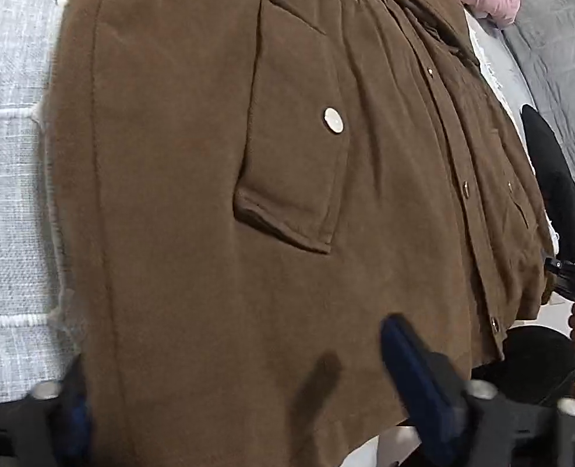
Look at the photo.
> Kindly provide the distance between the spot at (444, 110) and the brown coat at (275, 162). Use millimeters. Leave out the unit.
192
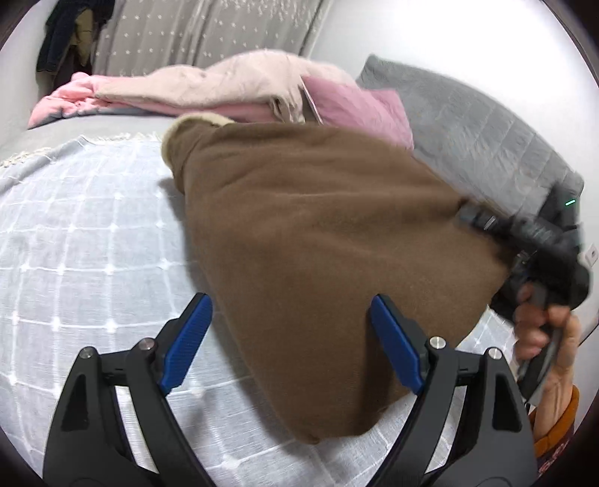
> Kindly provide the distance between the spot at (227, 181) and the large brown fleece garment at (318, 239). Use millimeters. Leave out the unit.
94
